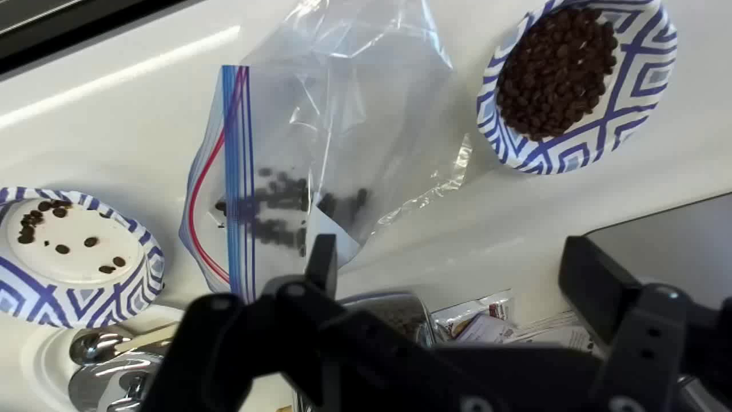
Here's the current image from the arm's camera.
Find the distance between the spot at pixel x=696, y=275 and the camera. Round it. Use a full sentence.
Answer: The scene depth at the spot at pixel x=696, y=275 is 17 in.
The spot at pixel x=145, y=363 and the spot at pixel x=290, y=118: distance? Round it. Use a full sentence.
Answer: A string stretched from the spot at pixel x=145, y=363 to the spot at pixel x=290, y=118 would measure 12 in.
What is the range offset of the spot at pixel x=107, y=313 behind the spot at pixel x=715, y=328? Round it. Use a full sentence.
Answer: Taking the spot at pixel x=715, y=328 as the reference, the spot at pixel x=107, y=313 is farther away by 10 in.
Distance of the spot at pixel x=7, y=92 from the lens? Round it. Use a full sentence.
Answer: From the viewpoint of this photo, the spot at pixel x=7, y=92 is 11 in away.
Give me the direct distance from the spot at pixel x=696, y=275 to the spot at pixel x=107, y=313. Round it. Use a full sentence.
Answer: The spot at pixel x=107, y=313 lies at a distance from the spot at pixel x=696, y=275 of about 22 in.
